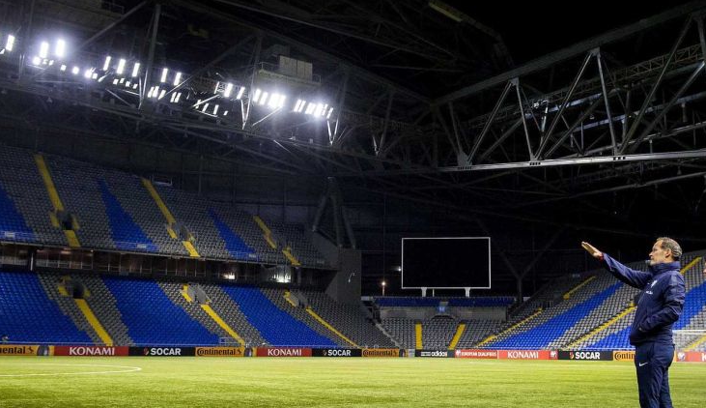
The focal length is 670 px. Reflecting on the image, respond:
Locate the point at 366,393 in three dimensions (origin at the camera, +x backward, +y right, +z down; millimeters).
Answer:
(-12942, 269, 3681)

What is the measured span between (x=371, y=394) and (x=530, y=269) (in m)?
46.9

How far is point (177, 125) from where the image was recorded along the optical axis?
36.7 meters

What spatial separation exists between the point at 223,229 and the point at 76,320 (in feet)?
46.5

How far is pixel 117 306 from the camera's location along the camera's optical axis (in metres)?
43.2

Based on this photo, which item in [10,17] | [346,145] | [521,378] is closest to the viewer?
[521,378]

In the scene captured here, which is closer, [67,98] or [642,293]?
[642,293]

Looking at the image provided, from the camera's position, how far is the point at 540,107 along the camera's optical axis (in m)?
35.2

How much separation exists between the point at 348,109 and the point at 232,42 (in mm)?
7843

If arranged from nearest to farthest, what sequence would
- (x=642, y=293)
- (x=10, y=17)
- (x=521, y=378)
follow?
(x=642, y=293)
(x=521, y=378)
(x=10, y=17)

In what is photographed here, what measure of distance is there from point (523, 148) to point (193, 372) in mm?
28674

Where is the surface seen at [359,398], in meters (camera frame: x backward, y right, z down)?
(-11.81, 0.13, 3.44)

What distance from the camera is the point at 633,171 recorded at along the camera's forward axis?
129 feet

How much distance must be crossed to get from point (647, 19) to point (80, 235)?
3615cm

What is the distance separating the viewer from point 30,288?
137 feet

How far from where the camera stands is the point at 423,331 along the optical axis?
5327 cm

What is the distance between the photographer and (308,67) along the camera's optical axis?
112ft

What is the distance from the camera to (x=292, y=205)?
57.4 metres

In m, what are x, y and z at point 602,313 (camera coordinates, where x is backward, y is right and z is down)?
(-47.10, 17.98, 7.91)

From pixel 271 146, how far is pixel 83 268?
14.9 metres

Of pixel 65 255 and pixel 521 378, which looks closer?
pixel 521 378

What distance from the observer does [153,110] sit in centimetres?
3556

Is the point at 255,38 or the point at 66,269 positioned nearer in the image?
the point at 255,38
